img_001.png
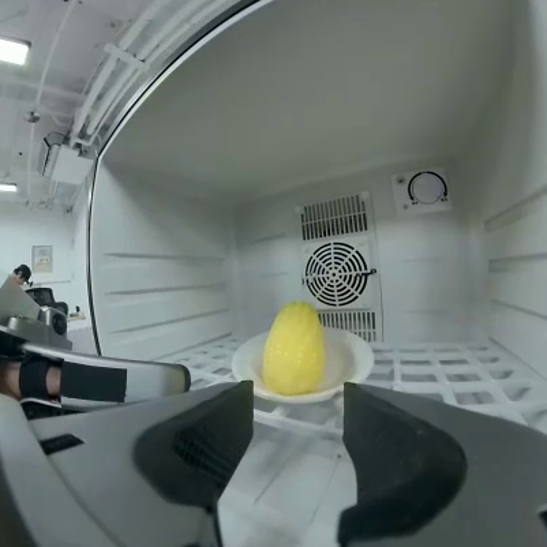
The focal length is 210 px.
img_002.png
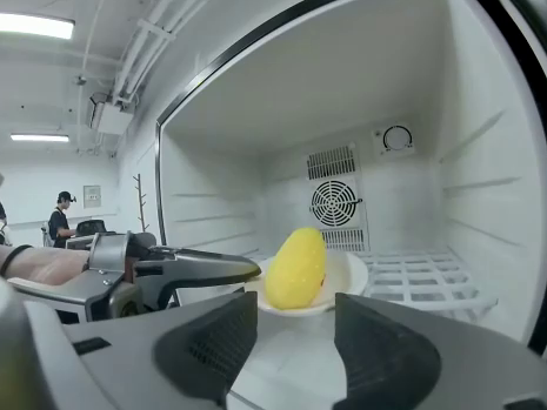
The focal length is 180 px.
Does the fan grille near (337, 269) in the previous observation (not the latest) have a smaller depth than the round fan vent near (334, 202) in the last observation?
Yes
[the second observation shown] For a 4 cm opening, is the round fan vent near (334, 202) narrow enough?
No
